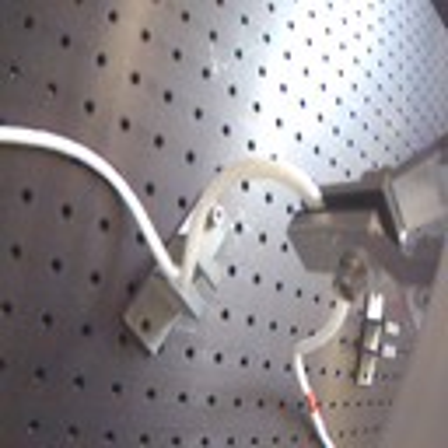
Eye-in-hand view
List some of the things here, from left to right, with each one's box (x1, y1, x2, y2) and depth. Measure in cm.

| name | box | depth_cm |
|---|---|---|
| white cable | [0, 126, 178, 280] | 17.2 |
| metal bracket | [122, 206, 231, 354] | 23.2 |
| metal bracket | [357, 294, 399, 385] | 37.7 |

